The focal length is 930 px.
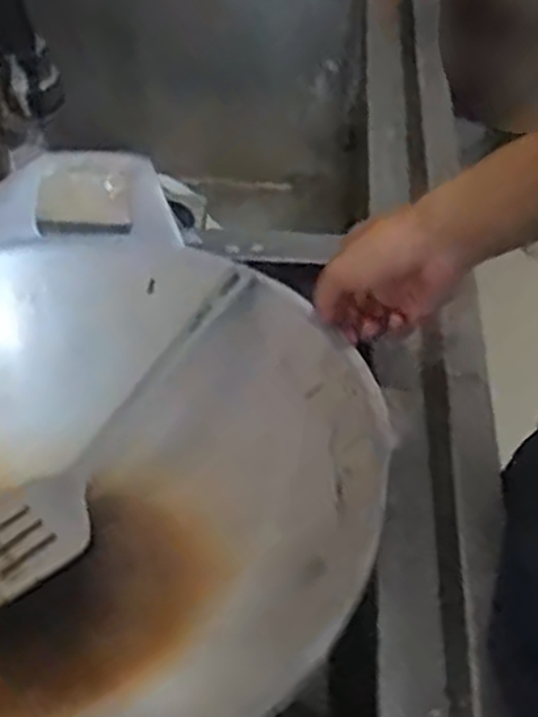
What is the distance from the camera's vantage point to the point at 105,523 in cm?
71.9

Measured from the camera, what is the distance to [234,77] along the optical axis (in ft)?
4.934

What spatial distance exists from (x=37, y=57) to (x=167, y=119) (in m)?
0.632

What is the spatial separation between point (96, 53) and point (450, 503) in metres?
0.945

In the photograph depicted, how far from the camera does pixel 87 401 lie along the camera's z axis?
76.2 centimetres

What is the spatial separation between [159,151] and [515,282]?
0.904 metres

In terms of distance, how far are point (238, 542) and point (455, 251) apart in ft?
0.800

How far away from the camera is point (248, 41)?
146.8cm

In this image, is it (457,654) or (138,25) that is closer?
(457,654)

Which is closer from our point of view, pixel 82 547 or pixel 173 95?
pixel 82 547

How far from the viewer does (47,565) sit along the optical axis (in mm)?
704

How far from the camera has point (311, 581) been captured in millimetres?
563

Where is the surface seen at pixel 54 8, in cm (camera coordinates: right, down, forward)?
(-26.5, -43.5, 119.5)

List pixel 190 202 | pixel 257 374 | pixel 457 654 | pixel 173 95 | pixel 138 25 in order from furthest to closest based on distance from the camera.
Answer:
1. pixel 173 95
2. pixel 138 25
3. pixel 190 202
4. pixel 257 374
5. pixel 457 654

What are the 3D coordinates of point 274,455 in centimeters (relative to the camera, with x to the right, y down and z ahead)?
(0.4, 7.0, 67.1)

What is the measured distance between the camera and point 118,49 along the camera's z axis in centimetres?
132.6

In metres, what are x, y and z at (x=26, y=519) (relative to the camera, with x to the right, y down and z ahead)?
(-0.187, 0.125, 0.729)

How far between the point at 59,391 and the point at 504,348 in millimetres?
361

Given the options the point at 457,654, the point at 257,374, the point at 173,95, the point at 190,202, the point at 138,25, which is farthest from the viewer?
the point at 173,95

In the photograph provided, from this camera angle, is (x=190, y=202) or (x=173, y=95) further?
(x=173, y=95)

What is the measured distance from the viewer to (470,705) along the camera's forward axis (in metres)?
0.495

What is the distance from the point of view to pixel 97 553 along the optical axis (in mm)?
706

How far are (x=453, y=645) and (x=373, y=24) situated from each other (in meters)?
0.881
